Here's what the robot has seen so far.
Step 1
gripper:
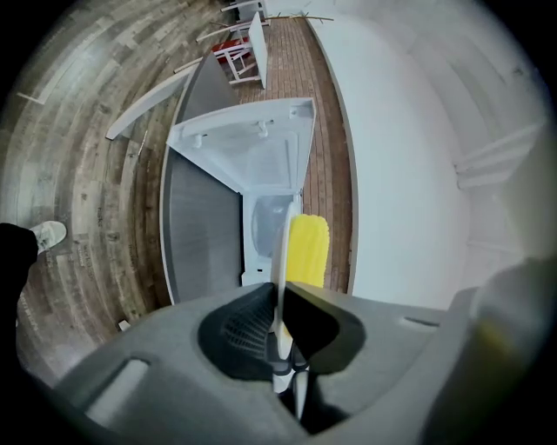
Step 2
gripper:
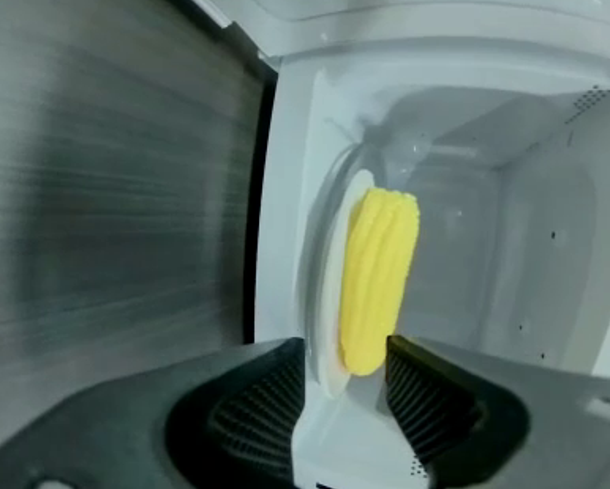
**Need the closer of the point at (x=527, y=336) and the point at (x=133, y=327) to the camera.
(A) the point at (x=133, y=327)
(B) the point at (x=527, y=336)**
(A) the point at (x=133, y=327)

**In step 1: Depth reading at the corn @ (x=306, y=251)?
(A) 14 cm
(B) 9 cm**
(A) 14 cm

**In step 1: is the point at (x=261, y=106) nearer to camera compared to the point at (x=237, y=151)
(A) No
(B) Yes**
(B) Yes

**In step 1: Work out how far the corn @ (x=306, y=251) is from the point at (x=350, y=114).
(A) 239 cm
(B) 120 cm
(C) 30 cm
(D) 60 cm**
(B) 120 cm

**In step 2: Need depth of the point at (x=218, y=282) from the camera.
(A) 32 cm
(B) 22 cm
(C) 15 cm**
(C) 15 cm

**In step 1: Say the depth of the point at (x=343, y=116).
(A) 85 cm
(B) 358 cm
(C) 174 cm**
(A) 85 cm

